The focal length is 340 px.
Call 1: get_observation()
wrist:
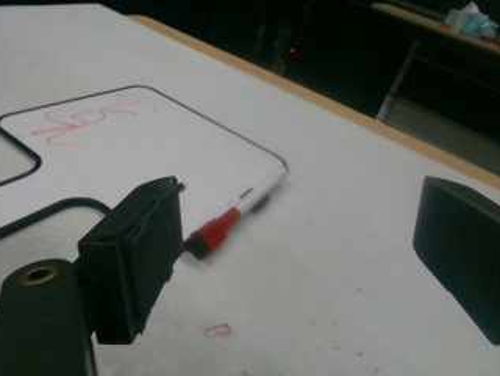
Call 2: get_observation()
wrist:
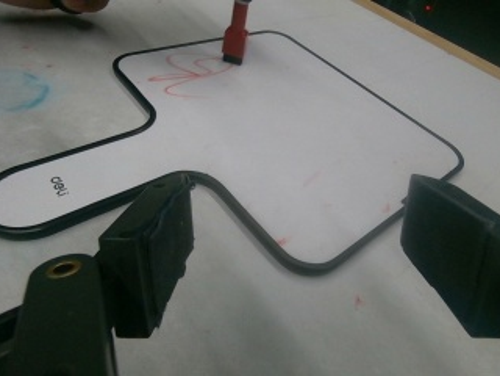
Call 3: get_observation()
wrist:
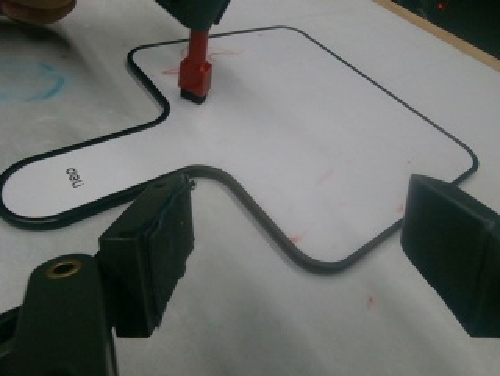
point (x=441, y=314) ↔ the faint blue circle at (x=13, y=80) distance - 25.5 centimetres
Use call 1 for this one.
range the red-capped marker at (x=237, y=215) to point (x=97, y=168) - 11.3 centimetres
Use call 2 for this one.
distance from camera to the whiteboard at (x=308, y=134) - 21.1 centimetres
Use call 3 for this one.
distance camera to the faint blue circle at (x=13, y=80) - 20.3 centimetres
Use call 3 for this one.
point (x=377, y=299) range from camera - 14.1 centimetres
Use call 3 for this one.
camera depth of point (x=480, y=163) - 21.8 centimetres
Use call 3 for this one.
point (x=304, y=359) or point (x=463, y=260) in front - point (x=463, y=260)
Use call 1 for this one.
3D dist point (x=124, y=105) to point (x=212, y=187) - 14.6 centimetres
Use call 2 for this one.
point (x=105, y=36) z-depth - 26.4 centimetres
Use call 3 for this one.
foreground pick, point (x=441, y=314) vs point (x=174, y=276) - point (x=174, y=276)
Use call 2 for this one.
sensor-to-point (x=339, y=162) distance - 19.6 centimetres
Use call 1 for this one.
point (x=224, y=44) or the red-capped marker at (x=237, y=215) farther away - point (x=224, y=44)
